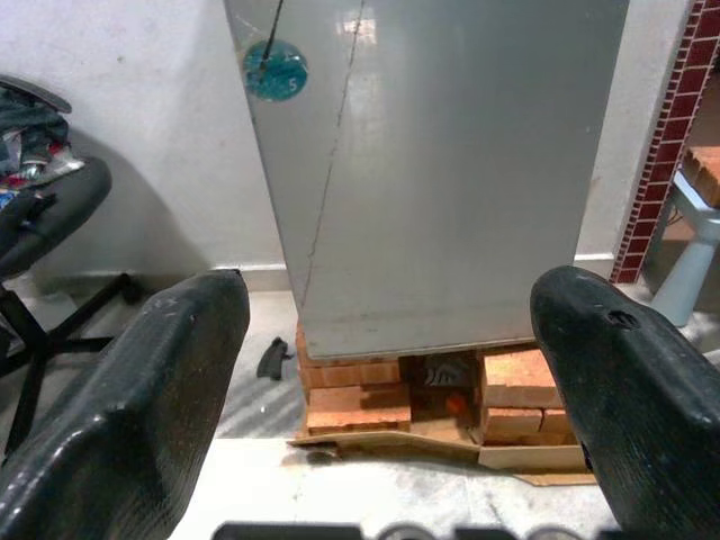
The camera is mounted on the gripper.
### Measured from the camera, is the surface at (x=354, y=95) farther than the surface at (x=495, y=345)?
no

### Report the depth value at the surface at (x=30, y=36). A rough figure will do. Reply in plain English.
The range from the camera to the surface at (x=30, y=36) is 983mm.

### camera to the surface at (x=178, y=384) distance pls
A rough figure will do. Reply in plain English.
The distance between the camera and the surface at (x=178, y=384) comes out to 66mm.

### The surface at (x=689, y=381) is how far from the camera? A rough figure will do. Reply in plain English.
The camera sees the surface at (x=689, y=381) at a depth of 60mm.

